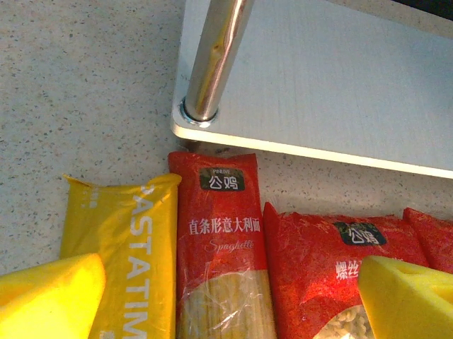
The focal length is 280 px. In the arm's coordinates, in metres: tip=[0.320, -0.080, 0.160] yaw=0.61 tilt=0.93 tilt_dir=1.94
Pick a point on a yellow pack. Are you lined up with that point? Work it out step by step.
Yellow pack: at (124, 224)
Going straight down, the gripper lands at: (179, 281)
Error right in the image ≈ -0.044 m
Error up in the image ≈ 0.038 m
Image right, in the arm's axes = (cos(yaw), sin(yaw)) = (cos(0.61), sin(0.61)) = (0.820, 0.573)
Image up, in the arm's axes = (-sin(yaw), cos(yaw)) = (-0.573, 0.820)
Move = error right * image right + error up * image up = -0.044 * (0.820, 0.573) + 0.038 * (-0.573, 0.820) = (-0.058, 0.006) m
Goal = tip + move = (0.320, -0.080) + (-0.058, 0.006) = (0.262, -0.074) m
Distance to move = sqrt((-0.058)^2 + 0.006^2) = 0.058 m
Lined up (within 0.02 m)? 0.058 >= 0.02, so no
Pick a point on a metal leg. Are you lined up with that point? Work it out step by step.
Metal leg: at (227, 18)
Going straight down, the gripper lands at: (179, 281)
Error right in the image ≈ -0.004 m
Error up in the image ≈ 0.115 m
Image right, in the arm's axes = (cos(yaw), sin(yaw)) = (cos(0.61), sin(0.61)) = (0.820, 0.573)
Image up, in the arm's axes = (-sin(yaw), cos(yaw)) = (-0.573, 0.820)
Move = error right * image right + error up * image up = -0.004 * (0.820, 0.573) + 0.115 * (-0.573, 0.820) = (-0.069, 0.092) m
Goal = tip + move = (0.320, -0.080) + (-0.069, 0.092) = (0.251, 0.012) m
Distance to move = sqrt((-0.069)^2 + 0.092^2) = 0.115 m
Lined up (within 0.02 m)? 0.115 >= 0.02, so no
